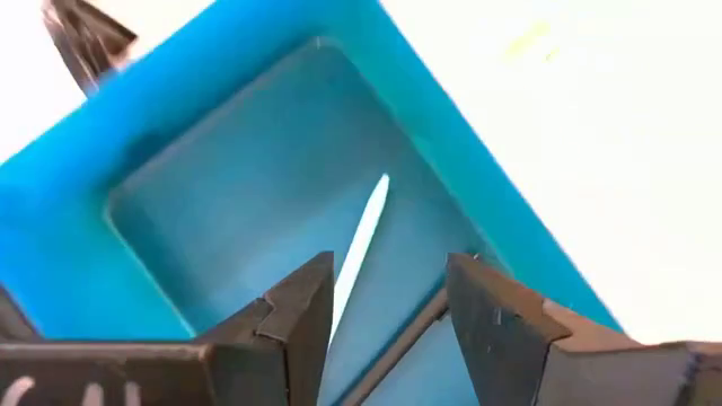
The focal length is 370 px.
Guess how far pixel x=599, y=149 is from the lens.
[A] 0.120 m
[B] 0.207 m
[B]
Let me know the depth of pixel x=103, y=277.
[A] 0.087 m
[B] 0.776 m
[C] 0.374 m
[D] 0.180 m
[D]
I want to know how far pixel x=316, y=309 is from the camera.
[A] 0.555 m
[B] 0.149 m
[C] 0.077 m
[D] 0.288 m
[C]
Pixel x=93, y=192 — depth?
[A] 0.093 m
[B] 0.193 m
[B]
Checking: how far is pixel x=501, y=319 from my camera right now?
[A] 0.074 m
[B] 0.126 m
[A]
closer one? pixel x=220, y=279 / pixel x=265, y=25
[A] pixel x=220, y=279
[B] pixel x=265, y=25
[B]
